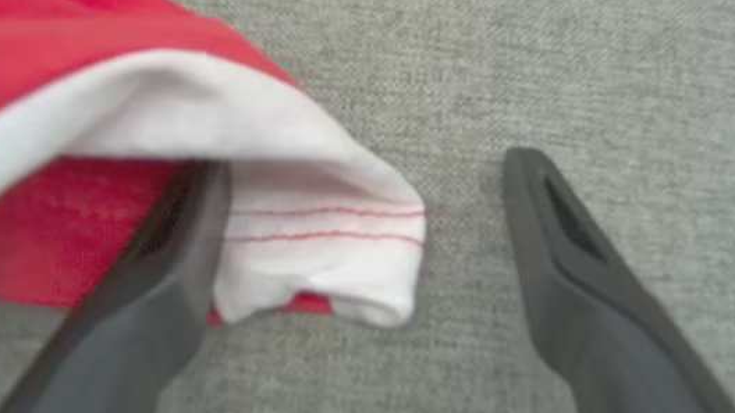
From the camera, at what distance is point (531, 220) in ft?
0.300

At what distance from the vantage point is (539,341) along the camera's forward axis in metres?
0.090

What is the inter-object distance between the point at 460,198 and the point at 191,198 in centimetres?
4.0

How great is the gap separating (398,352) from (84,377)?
1.71 inches

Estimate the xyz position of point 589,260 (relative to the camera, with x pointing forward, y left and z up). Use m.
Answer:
(0.085, -0.027, -0.006)

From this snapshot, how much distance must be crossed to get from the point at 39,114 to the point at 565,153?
0.077m

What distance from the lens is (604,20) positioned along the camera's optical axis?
11.6 centimetres

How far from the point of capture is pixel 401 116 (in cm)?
10.6

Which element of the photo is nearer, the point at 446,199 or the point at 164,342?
the point at 164,342

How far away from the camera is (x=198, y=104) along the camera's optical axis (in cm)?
7.2

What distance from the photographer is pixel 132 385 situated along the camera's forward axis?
74 mm

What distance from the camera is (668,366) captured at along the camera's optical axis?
0.073 meters

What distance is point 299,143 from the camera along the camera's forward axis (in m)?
0.079

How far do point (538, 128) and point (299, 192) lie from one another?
0.040 meters

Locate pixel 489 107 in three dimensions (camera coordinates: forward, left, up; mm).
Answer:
(109, -19, 16)

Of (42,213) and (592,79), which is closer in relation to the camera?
(42,213)

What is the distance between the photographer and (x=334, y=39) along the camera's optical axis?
10.8cm

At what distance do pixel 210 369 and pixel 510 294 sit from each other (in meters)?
0.043

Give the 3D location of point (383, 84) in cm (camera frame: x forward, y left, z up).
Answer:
(10.7, -0.3, 1.9)

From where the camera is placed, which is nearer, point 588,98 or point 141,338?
point 141,338
